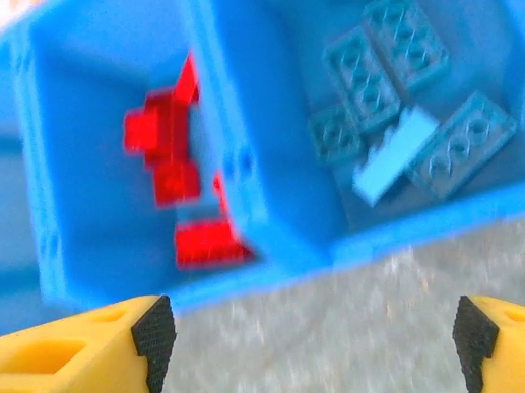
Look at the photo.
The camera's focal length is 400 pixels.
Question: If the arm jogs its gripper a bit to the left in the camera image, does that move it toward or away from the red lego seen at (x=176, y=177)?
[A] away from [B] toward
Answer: B

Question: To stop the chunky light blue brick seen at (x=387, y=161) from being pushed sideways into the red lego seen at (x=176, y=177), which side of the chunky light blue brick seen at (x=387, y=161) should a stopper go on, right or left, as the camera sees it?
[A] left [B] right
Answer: A

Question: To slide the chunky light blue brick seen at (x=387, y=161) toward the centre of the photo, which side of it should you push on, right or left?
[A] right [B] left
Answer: A

